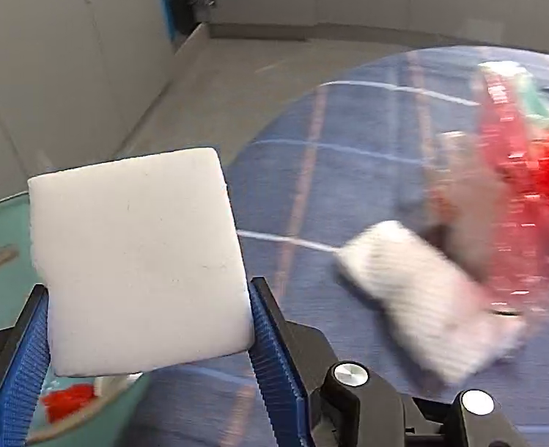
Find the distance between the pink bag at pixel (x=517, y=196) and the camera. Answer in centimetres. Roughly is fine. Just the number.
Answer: 20
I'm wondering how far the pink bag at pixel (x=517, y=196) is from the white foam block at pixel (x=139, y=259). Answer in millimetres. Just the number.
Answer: 177
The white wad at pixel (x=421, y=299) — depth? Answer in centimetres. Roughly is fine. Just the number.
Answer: 21
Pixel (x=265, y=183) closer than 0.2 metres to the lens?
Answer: no
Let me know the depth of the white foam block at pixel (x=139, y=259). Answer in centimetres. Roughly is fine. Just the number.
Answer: 11
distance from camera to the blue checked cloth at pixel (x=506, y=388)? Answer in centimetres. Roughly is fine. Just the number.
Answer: 21
